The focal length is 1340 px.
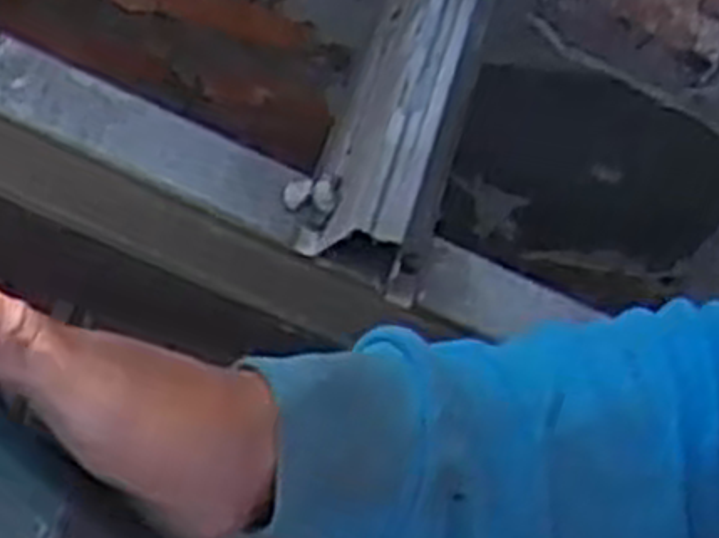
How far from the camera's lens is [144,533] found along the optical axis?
39.6 centimetres

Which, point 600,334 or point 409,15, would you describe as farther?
point 409,15

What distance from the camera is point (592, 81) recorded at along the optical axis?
83.5 cm

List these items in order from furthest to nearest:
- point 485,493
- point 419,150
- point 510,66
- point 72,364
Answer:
point 510,66
point 419,150
point 485,493
point 72,364

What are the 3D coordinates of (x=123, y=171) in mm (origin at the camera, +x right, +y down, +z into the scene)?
(-109, -45, 613)

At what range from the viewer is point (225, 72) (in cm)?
92.9

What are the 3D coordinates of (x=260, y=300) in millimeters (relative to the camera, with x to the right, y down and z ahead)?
(-50, 16, 676)

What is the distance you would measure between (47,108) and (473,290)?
0.218 meters

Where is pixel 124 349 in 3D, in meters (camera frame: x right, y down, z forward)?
(-0.066, 0.023, 0.377)

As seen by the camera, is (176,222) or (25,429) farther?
(176,222)

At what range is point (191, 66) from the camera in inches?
36.64

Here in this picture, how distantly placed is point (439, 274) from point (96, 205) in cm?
16.9

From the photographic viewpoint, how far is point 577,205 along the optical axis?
948 mm

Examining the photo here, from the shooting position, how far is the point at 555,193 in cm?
94.0

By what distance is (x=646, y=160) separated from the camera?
2.899 ft

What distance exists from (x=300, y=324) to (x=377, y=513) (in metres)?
0.262

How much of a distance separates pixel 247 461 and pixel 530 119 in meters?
0.537

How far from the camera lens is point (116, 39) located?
3.051 feet

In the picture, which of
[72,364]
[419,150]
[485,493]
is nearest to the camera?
[72,364]

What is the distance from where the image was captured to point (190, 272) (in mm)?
671

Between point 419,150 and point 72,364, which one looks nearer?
point 72,364

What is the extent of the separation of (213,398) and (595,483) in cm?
14.8

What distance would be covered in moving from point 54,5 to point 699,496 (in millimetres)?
611
